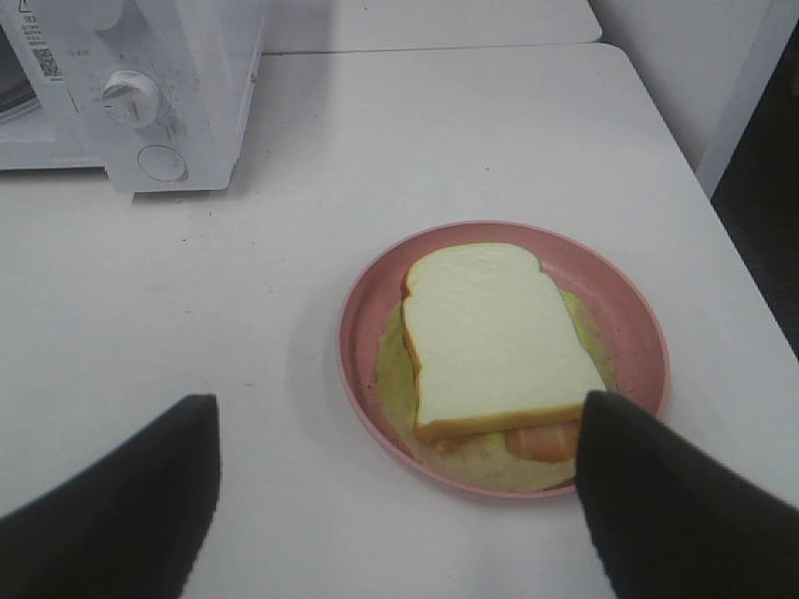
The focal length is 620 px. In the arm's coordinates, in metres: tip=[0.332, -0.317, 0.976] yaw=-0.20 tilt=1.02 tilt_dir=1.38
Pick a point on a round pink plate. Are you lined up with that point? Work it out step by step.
Round pink plate: pixel (362, 312)
Going straight down, the gripper lands: below the image
Error right in the image: about -0.023 m
Error up in the image: about 0.195 m
Image right, in the arm's axes = (cos(yaw), sin(yaw)) = (cos(-0.20), sin(-0.20)) = (0.980, -0.199)
Image up, in the arm's axes = (-sin(yaw), cos(yaw)) = (0.199, 0.980)
Move = error right * image right + error up * image up = -0.023 * (0.980, -0.199) + 0.195 * (0.199, 0.980) = (0.016, 0.196) m
Goal = tip + move = (0.332, -0.317) + (0.016, 0.196) = (0.348, -0.121) m
Distance to move = sqrt(0.016^2 + 0.196^2) = 0.197 m
Lined up (within 0.02 m)? 0.197 >= 0.02, so no
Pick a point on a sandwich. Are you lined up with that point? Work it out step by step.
Sandwich: pixel (493, 337)
Going straight down, the gripper lands: below the image
Error right in the image: about 0.058 m
Error up in the image: about 0.150 m
Image right, in the arm's axes = (cos(yaw), sin(yaw)) = (cos(-0.20), sin(-0.20)) = (0.980, -0.199)
Image up, in the arm's axes = (-sin(yaw), cos(yaw)) = (0.199, 0.980)
Move = error right * image right + error up * image up = 0.058 * (0.980, -0.199) + 0.150 * (0.199, 0.980) = (0.087, 0.135) m
Goal = tip + move = (0.332, -0.317) + (0.087, 0.135) = (0.419, -0.182) m
Distance to move = sqrt(0.087^2 + 0.135^2) = 0.161 m
Lined up (within 0.02 m)? 0.161 >= 0.02, so no
